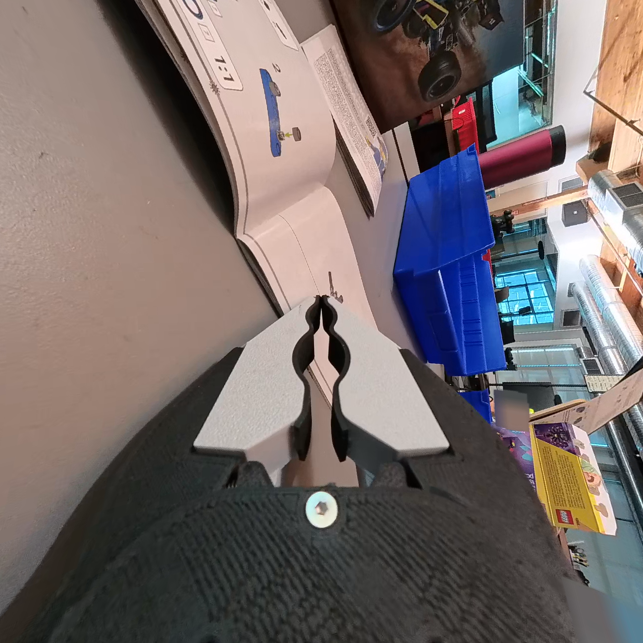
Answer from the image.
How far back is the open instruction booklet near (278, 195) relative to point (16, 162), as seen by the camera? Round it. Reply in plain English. In this image, the open instruction booklet near (278, 195) is behind point (16, 162) by roughly 0.07 m.
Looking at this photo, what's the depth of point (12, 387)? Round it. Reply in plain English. Relative to the camera, point (12, 387) sits at a depth of 0.06 m.
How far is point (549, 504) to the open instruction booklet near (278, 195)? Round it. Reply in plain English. Measured in 3D, the distance from point (549, 504) to the open instruction booklet near (278, 195) is 0.49 m.
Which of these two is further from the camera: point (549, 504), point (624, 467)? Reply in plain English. Depth comparison of point (549, 504) and point (624, 467): the farther is point (624, 467).
